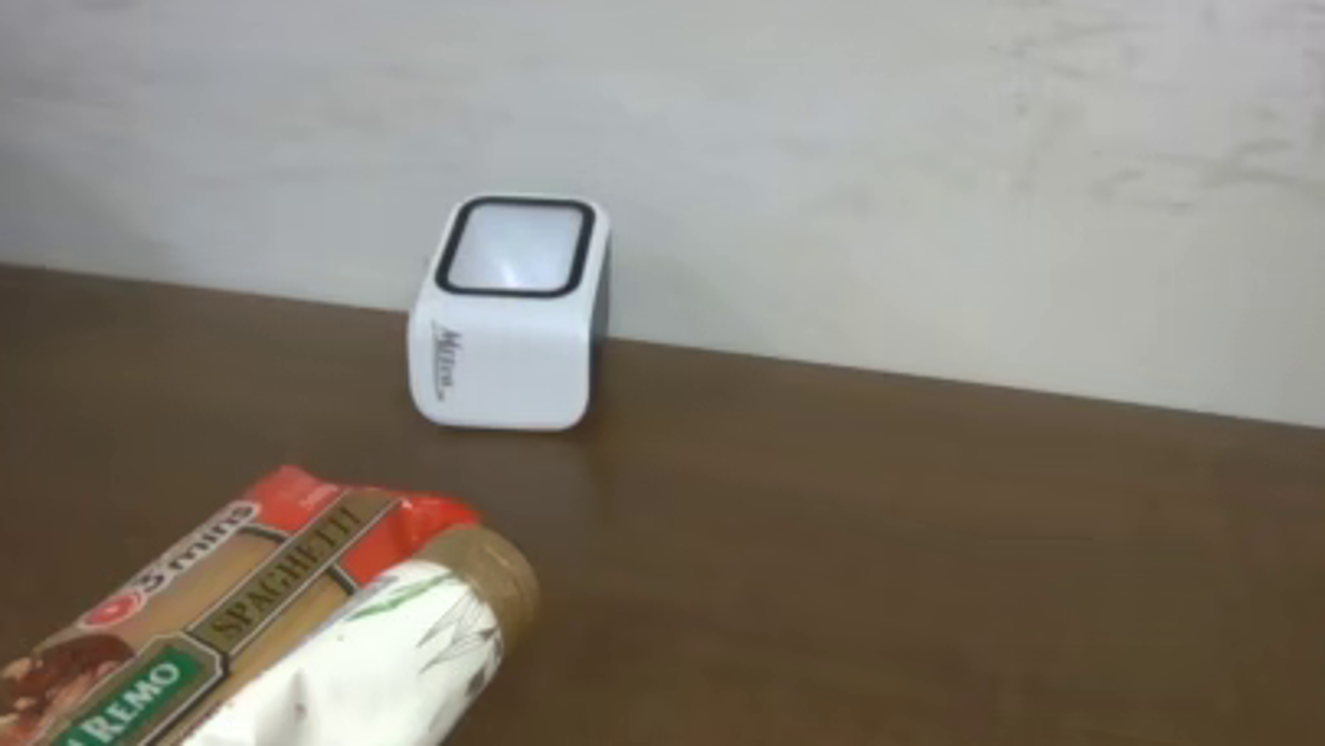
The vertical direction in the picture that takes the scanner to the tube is down.
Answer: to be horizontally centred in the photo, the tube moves right.
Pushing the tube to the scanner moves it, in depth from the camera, farther
